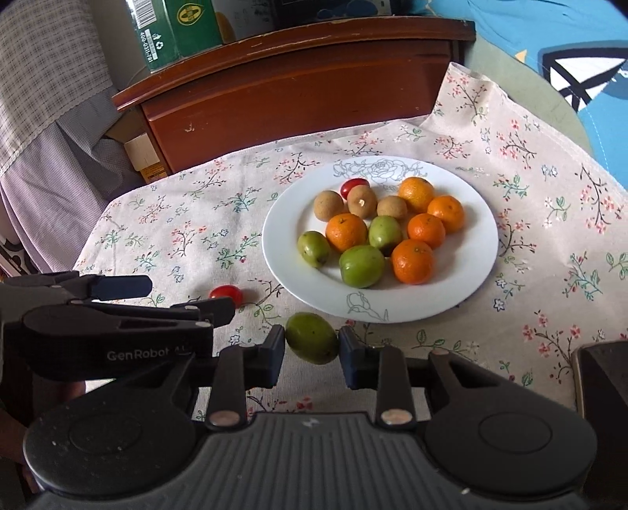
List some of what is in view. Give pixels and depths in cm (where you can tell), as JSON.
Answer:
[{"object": "loose cherry tomato", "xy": [225, 293]}, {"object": "loose green fruit", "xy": [311, 342], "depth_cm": 13.4}, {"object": "green box", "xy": [176, 28]}, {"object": "white plate", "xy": [463, 283], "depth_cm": 18.4}]

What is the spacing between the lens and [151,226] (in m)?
0.333

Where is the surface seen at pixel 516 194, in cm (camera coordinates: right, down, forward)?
(21.3, -7.2, 24.0)

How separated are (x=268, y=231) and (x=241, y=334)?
0.309ft

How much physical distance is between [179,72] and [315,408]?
0.380 meters

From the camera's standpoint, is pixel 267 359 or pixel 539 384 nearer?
pixel 267 359

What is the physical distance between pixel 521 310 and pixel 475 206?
0.346 feet

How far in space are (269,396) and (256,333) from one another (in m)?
0.050

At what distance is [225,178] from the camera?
35.9cm

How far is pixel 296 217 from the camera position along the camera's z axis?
267mm

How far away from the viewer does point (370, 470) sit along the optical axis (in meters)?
0.042

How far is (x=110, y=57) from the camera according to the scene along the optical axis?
0.478 metres

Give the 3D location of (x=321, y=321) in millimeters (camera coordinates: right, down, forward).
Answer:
(6, 28, 143)

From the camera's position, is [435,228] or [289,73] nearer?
[435,228]

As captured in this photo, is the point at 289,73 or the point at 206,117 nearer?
the point at 289,73

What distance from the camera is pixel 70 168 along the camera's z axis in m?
0.407

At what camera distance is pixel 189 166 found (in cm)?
39.9

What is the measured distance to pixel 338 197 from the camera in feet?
0.823
